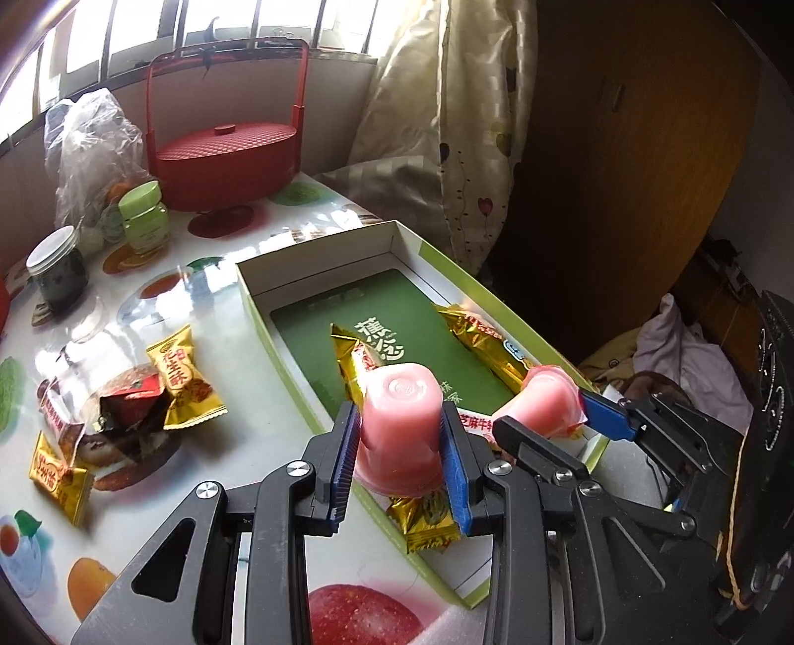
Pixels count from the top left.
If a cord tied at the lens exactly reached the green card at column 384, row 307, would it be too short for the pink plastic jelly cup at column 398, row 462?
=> No.
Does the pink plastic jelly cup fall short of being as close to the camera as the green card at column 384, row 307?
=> No.
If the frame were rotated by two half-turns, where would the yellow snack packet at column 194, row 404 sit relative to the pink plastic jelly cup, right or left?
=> Left.
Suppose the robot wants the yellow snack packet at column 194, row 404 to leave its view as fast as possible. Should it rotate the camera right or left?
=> Right.
